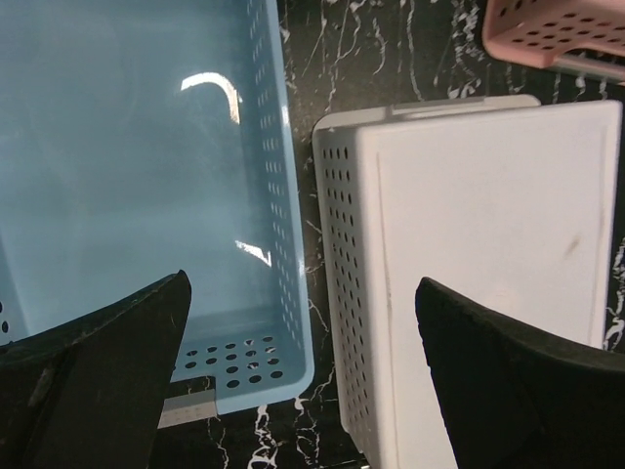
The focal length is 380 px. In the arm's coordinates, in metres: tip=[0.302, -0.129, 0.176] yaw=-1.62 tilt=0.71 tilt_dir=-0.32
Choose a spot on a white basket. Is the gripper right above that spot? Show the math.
White basket: at (479, 255)
Going straight down, the gripper lands at: (259, 223)
Offset right in the image ~ 0.137 m
Offset up in the image ~ -0.012 m
Image right, in the arm's axes = (cos(yaw), sin(yaw)) = (cos(-1.62), sin(-1.62)) = (-0.049, -0.999)
Image up, in the arm's axes = (-sin(yaw), cos(yaw)) = (0.999, -0.049)
Move = offset right * image right + offset up * image up = 0.137 * (-0.049, -0.999) + (-0.012) * (0.999, -0.049) = (-0.019, -0.136) m
Target = tip + move = (0.302, -0.129) + (-0.019, -0.136) = (0.283, -0.265) m
Distance to move = sqrt((-0.019)**2 + (-0.136)**2) = 0.137 m
Lined up (within 0.02 m)? 0.137 >= 0.02, so no
